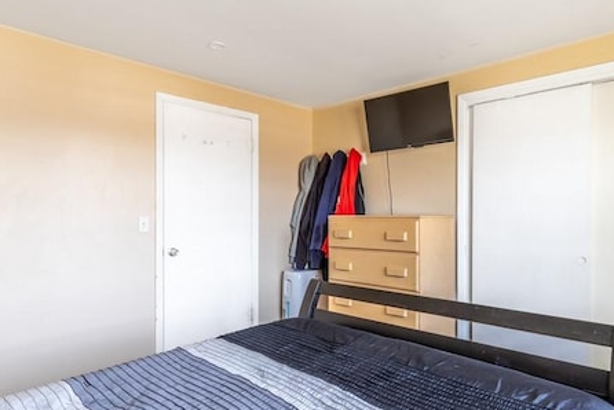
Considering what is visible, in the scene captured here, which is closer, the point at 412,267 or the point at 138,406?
the point at 138,406

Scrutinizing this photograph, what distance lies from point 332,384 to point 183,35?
208 cm

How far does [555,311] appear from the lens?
2.26 meters

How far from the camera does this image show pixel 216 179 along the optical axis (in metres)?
3.25

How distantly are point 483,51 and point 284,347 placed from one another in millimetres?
2130

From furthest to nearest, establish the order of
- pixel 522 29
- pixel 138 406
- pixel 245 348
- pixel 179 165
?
pixel 179 165 → pixel 522 29 → pixel 245 348 → pixel 138 406

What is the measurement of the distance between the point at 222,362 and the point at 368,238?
5.01 ft

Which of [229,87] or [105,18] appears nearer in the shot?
[105,18]

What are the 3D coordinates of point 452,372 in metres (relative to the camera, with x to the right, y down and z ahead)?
(0.49, 0.56, 1.24)

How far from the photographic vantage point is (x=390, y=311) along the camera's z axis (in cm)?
259

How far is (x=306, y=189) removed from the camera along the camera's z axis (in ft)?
12.1

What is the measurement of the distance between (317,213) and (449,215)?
113 cm

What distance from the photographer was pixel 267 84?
10.6 ft

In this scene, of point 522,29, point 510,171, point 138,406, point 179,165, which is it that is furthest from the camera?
point 179,165

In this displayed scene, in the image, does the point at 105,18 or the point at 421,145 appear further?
the point at 421,145

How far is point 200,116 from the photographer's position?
3.17m

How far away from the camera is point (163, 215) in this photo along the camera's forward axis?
2947 millimetres

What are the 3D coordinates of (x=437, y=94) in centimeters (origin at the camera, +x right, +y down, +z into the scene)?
(96, -81, 281)

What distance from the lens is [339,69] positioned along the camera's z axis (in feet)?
9.24

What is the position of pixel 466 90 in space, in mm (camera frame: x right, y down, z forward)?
(1144, -822, 2727)

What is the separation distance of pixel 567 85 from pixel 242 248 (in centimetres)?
264

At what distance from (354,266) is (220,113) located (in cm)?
161

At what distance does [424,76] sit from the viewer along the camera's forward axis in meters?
2.89
